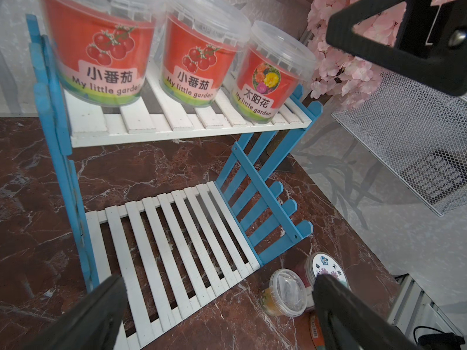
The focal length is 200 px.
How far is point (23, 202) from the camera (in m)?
0.326
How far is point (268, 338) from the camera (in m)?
0.343
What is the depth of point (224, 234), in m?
0.413
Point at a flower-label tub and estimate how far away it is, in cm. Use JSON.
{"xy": [269, 72], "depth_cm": 17.7}
